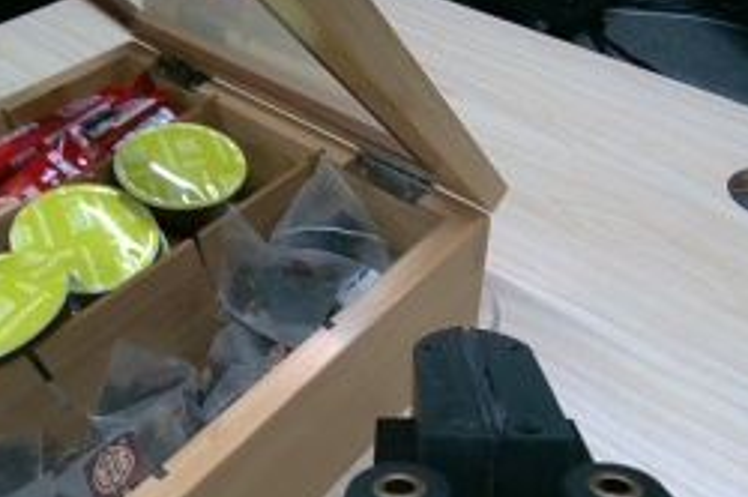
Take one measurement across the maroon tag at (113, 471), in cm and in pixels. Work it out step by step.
True size ~ 1.9 cm
Opposite edges: (88, 484), (142, 457)
Apparent size = sqrt((142 - 88)**2 + (484 - 457)**2) = 60 px
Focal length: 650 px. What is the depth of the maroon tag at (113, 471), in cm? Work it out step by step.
Distance = focal length * true size / apparent size = 650 * 1.9 / 60 = 20.6 cm
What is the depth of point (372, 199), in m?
0.27
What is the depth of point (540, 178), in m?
0.39
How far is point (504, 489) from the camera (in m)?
0.08
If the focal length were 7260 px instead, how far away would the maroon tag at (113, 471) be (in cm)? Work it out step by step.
Distance = focal length * true size / apparent size = 7260 * 1.9 / 60 = 229.9 cm
